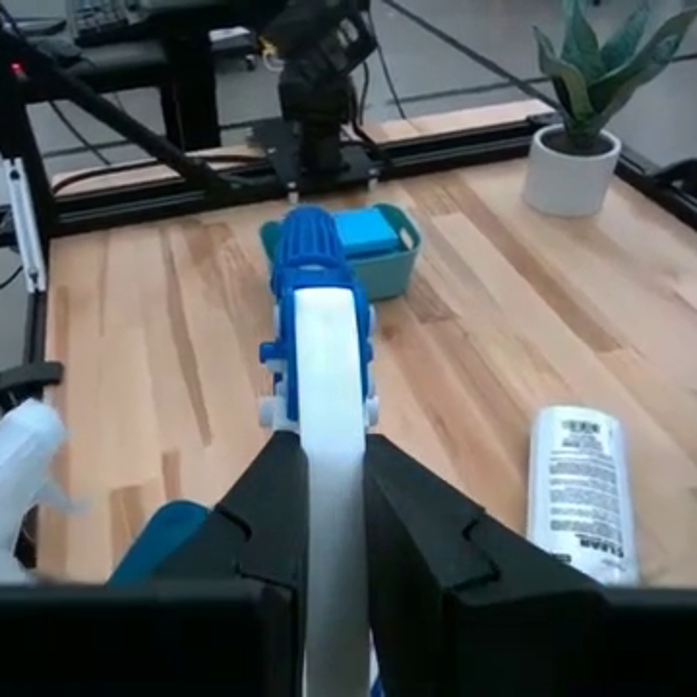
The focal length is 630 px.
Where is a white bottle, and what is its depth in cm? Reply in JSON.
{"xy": [579, 512], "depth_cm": 41.8}
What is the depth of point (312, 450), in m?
0.10
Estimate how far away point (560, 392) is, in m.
0.54
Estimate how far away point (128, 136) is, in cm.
72.3
